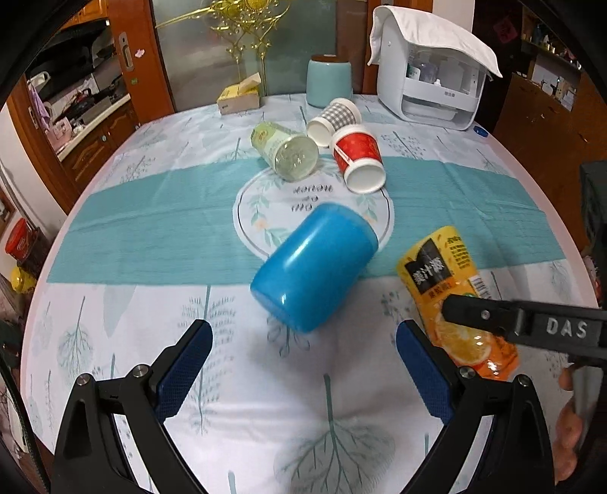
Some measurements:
Can you see the blue cup?
=> Yes
Point to a grey checked cup. Don't guess: give "absent" if it isn't shown.
=> (334, 121)
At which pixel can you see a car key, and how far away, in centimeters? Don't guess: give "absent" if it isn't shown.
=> absent
Roughly how far is the surface at (471, 118) from the red paper cup at pixel (358, 161) in the actual scene in centimeters? A rough figure will do. Digits only. Don't guess: give "absent" if it isn't shown.
=> 48
Locate a teal canister and estimate the distance from the camera (centimeters). Don't guess: give "absent" if it isn't shown.
=> (327, 82), 41 cm
